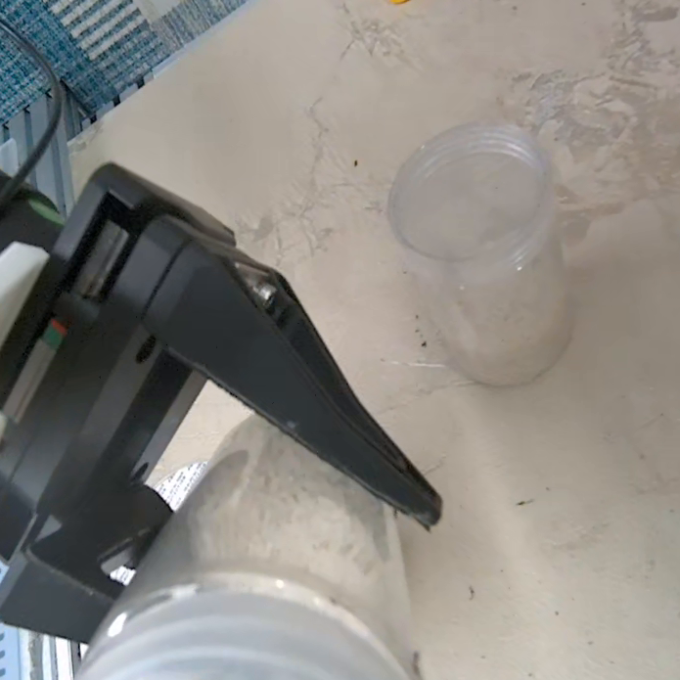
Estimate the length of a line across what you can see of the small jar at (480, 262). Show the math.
True size ≈ 12.7 cm
Edge pixels: (458, 127), (501, 384)
Size in the image = √((501 − 458)² + (384 − 127)²) = 261 px
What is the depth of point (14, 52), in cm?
65.3
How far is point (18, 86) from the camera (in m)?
0.680
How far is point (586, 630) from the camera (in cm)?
29.9
